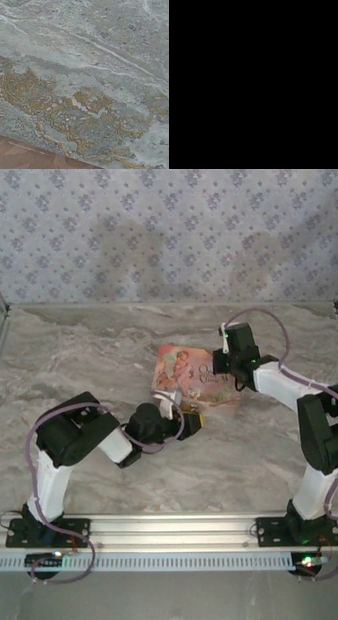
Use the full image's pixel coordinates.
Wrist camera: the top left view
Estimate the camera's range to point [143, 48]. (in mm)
approx. 225 mm
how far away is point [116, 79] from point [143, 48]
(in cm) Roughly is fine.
approx. 3 cm
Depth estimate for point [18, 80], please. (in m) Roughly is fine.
approx. 0.21 m
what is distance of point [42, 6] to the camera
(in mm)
approx. 233 mm
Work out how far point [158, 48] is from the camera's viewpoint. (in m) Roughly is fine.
approx. 0.23 m
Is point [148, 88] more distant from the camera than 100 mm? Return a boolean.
true
